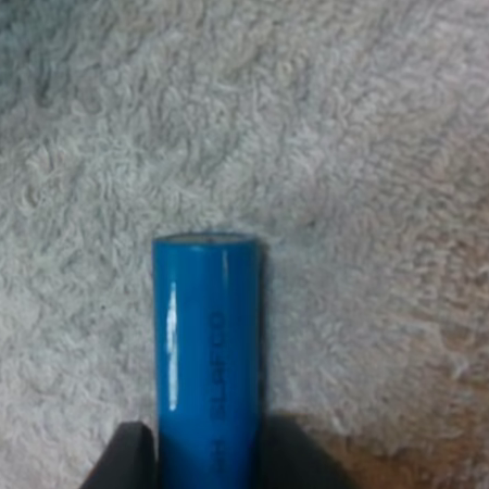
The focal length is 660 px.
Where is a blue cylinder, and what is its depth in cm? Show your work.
Location: (205, 273)
Endpoints: (157, 375), (258, 375)
Apparent span = 258 − 157 = 101 px
True span ≈ 1.4 cm
Distance = focal length × true span ÷ apparent span = 660 × 1.4 ÷ 101 = 9.1 cm
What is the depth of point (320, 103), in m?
0.109
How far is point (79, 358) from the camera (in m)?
0.138
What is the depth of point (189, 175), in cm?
12.1
